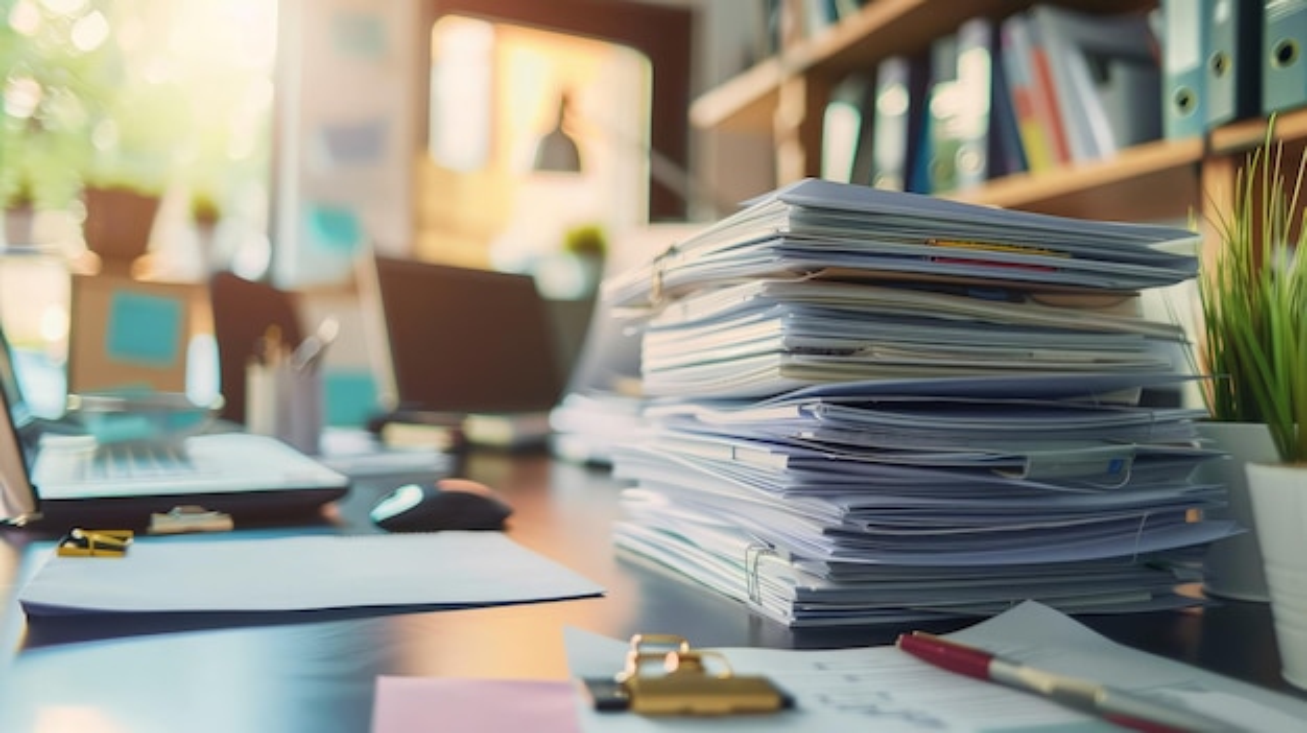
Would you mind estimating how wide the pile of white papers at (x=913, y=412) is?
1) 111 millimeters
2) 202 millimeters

2) 202 millimeters

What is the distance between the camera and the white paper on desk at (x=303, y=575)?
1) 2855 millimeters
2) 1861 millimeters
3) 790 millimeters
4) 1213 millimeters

3) 790 millimeters

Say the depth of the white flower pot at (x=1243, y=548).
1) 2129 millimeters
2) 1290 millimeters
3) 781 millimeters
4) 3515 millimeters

3) 781 millimeters

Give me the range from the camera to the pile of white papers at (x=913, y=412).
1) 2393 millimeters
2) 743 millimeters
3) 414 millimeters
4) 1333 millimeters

2) 743 millimeters

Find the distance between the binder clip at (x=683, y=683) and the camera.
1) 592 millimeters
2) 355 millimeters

1) 592 millimeters

